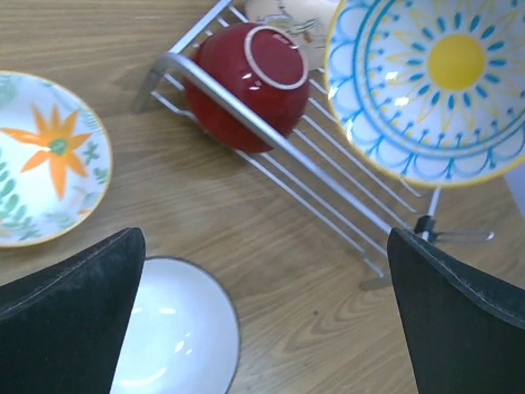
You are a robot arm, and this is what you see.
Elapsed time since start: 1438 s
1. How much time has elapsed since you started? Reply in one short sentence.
1438 seconds have elapsed since the start.
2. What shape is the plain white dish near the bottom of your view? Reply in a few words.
Round
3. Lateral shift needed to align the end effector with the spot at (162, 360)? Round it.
Around 8 centimeters left.
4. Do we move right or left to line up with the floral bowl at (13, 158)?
Left, as far as I can tell.
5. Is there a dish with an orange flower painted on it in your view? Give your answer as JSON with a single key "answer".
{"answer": "yes"}
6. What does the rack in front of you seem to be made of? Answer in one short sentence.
The rack seems to be made of metal.
